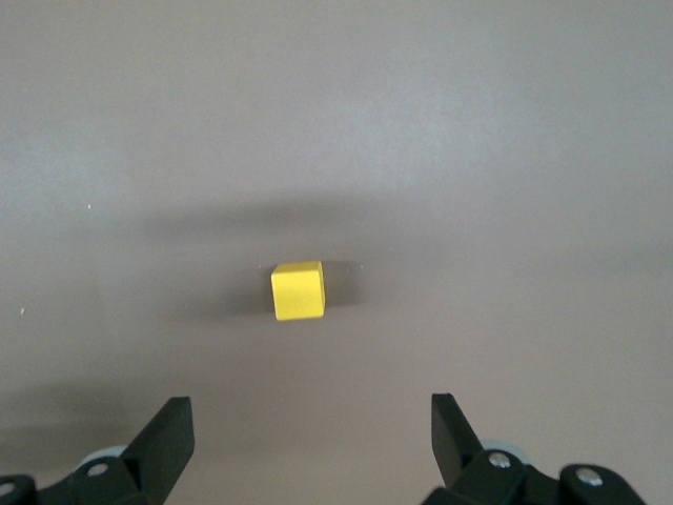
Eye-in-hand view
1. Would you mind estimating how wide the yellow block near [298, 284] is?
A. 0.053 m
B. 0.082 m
A
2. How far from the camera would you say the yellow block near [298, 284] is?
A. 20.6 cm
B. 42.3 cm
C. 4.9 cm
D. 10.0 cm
B
